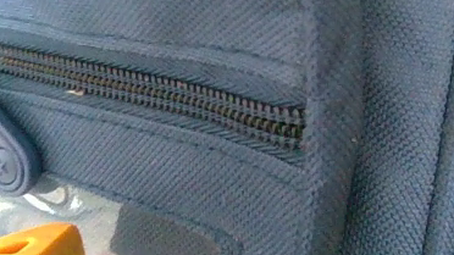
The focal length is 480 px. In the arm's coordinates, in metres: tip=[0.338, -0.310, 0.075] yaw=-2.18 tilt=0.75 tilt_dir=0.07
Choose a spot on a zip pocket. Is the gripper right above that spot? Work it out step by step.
Zip pocket: pixel (115, 87)
Spot straight below the gripper: (272, 238)
Gap right in the picture ≈ -0.029 m
Gap up in the picture ≈ 0.030 m
Picture right, in the arm's axes = (cos(yaw), sin(yaw)) = (cos(-2.18), sin(-2.18)) = (-0.572, -0.820)
Picture up, in the arm's axes = (-sin(yaw), cos(yaw)) = (0.820, -0.572)
Move = gap right × picture right + gap up × picture up = -0.029 × (-0.572, -0.820) + 0.030 × (0.820, -0.572) = (0.041, 0.007) m
Target = tip + move = (0.338, -0.310) + (0.041, 0.007) = (0.379, -0.303) m
Distance to move = √(0.041² + 0.007²) = 0.042 m
Lined up (within 0.02 m)? 0.042 ≥ 0.02, so no
